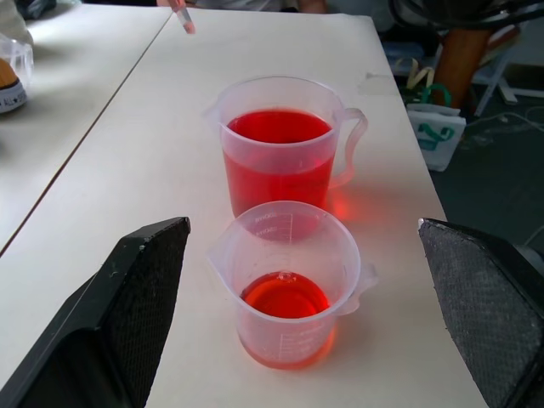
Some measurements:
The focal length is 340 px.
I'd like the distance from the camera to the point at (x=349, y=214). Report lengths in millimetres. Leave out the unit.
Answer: 288
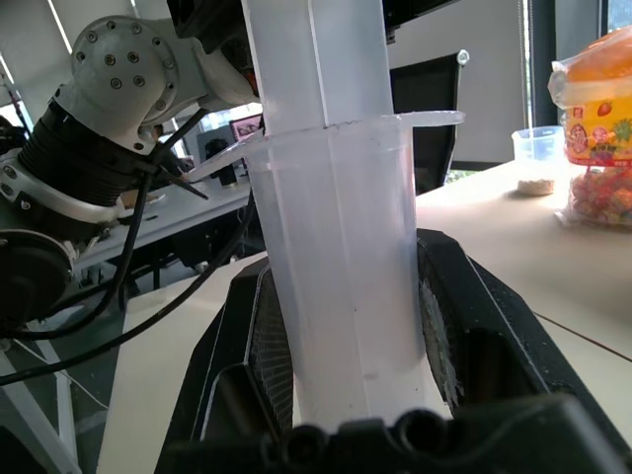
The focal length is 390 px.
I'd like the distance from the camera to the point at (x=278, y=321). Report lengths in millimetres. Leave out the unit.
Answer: 85
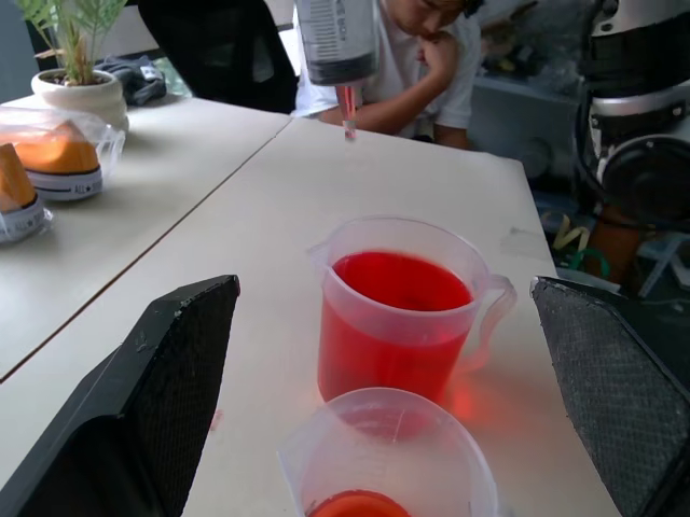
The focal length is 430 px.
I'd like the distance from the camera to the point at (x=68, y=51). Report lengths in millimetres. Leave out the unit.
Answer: 466
